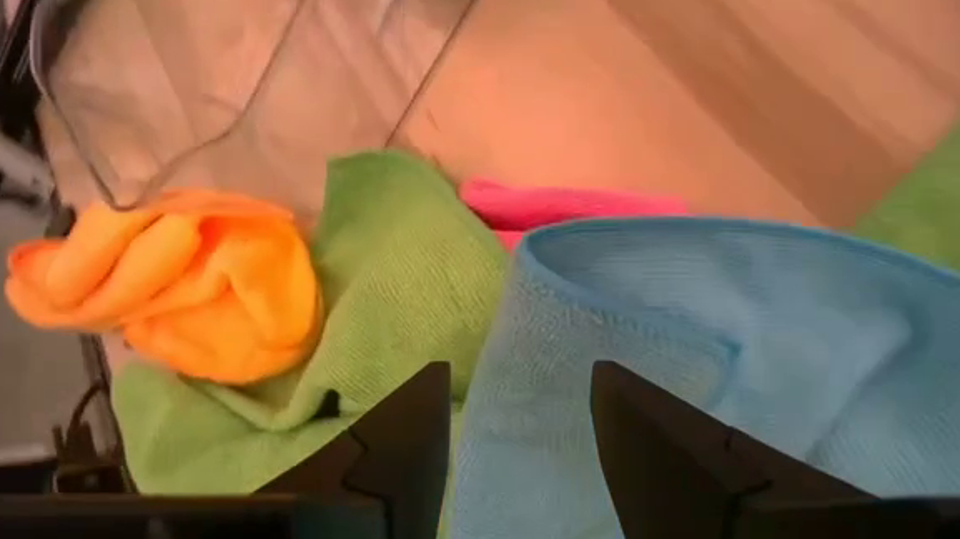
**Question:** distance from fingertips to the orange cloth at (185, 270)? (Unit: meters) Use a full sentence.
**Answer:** The distance from the fingertips to the orange cloth at (185, 270) is 0.310 m.

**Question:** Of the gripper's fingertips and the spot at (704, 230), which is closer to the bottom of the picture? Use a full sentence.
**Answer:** The gripper's fingertips are nearer the bottom of the picture than the spot at (704, 230).

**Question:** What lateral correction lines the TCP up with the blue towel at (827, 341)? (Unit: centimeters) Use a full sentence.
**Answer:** The side-to-side move that centers the gripper on the blue towel at (827, 341) is 9.1 cm right.

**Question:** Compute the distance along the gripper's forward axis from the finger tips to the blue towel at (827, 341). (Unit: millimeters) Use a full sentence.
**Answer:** The axial distance from the jaws to the blue towel at (827, 341) is 44 mm.

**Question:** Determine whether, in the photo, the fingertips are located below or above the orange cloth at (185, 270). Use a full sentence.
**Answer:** The fingertips appear below the orange cloth at (185, 270) in the photo.

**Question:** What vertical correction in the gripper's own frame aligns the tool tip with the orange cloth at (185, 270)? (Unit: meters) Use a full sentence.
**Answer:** The TCP, moving up or down in gripper coordinates to center on the orange cloth at (185, 270), needs to go 0.055 m down.

